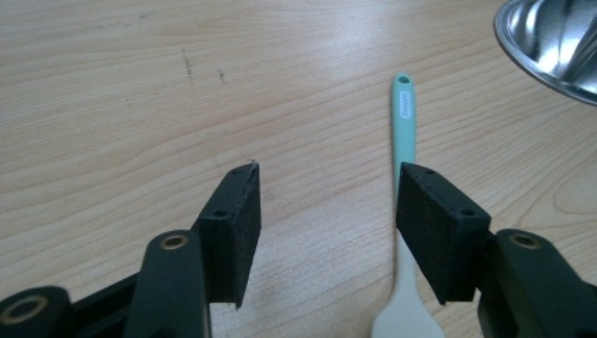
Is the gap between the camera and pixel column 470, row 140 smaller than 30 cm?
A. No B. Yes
B. Yes

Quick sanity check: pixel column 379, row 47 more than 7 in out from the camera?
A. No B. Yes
B. Yes

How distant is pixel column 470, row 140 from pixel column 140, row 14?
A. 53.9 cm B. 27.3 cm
B. 27.3 cm

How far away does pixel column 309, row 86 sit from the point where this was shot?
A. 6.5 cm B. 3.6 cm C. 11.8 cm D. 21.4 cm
D. 21.4 cm

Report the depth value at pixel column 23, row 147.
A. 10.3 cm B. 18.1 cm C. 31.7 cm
B. 18.1 cm

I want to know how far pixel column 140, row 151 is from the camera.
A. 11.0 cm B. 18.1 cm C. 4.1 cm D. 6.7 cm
B. 18.1 cm

